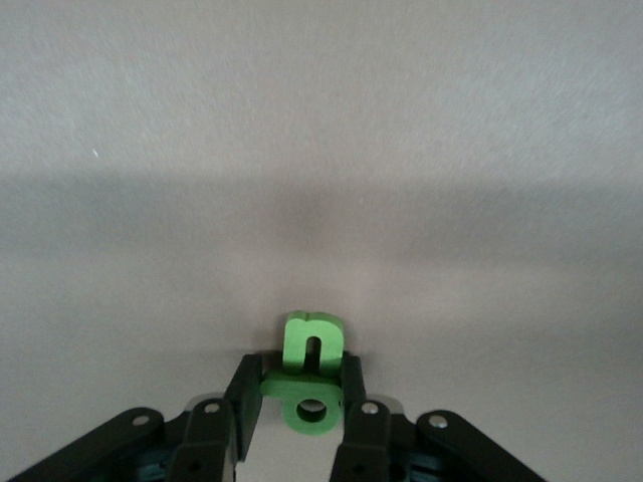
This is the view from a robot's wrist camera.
Question: Which one is farther, camera-wise: the spot at pixel (608, 80) or the spot at pixel (323, 451)?
Answer: The spot at pixel (323, 451)

Question: How far is the spot at pixel (140, 225) from me, looking through this camera in centimetres? A rough figure will do. Say it as you would aloud.
Answer: Fifteen centimetres

Question: Let me check the distance from the spot at pixel (140, 225) to the spot at pixel (63, 313). (in centimetres) A rough figure will do. Say it as you would aloud.
Answer: Five centimetres

Question: What distance is the spot at pixel (124, 157) from the camera at in centimetres? A rough figure will do. Say it as you would aloud.
Answer: Fourteen centimetres

Question: I need the actual distance from the spot at pixel (124, 157) to the spot at pixel (323, 451), not the on-screen one. (in centimetres) A rough figure will do. Say it as you would aloud.
Answer: Fourteen centimetres

Question: What's the camera depth reading for the spot at pixel (63, 313) in centimetres? A rough figure will do. Say it as you would aloud.
Answer: Sixteen centimetres

Question: Tell me the distance from the camera to the spot at pixel (160, 334). (in centimetres) A rough figure will do. Say it as you would aloud.
Answer: Sixteen centimetres

